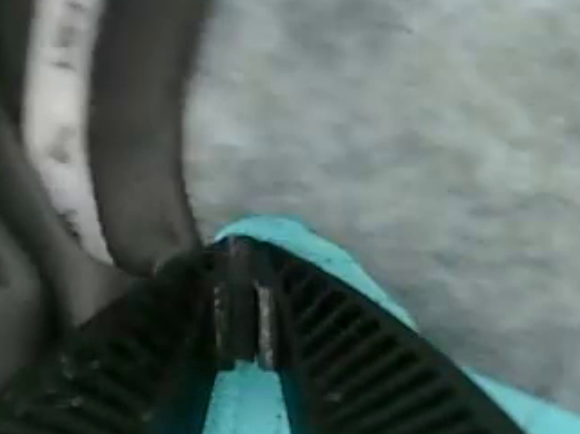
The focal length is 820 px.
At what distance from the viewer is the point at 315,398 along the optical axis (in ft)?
0.314

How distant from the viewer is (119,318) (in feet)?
0.365

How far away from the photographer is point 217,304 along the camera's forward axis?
4.72 inches

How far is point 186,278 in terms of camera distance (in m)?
0.120
